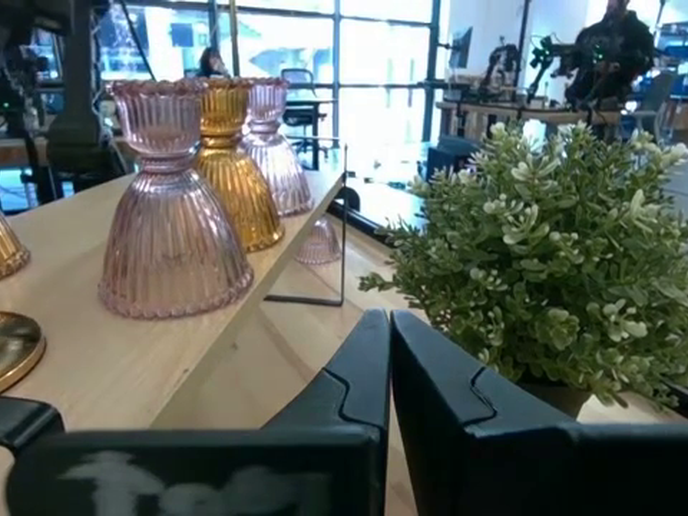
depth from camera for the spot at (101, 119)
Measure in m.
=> Around 0.67m.
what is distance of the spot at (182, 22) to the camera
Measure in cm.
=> Close to 347cm.
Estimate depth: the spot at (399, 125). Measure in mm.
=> The depth is 4406mm.
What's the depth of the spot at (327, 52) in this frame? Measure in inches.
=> Its depth is about 167in.
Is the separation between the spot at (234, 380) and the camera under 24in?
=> yes
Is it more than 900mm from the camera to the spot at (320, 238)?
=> no
